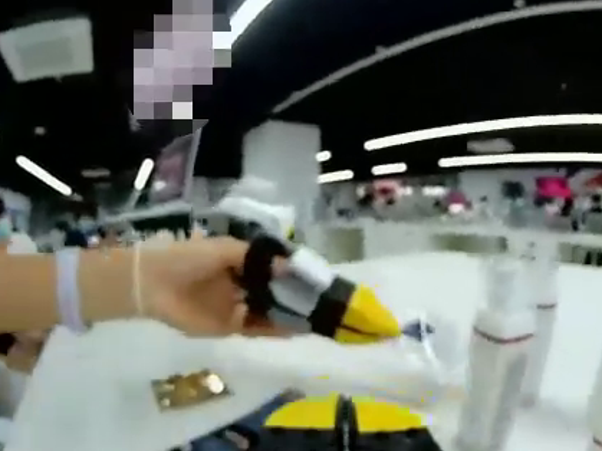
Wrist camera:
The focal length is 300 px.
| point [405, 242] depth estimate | 279 centimetres |
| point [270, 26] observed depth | 265 centimetres |
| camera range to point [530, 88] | 270 centimetres |
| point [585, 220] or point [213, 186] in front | Point [585, 220] |
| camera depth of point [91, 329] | 37 centimetres |
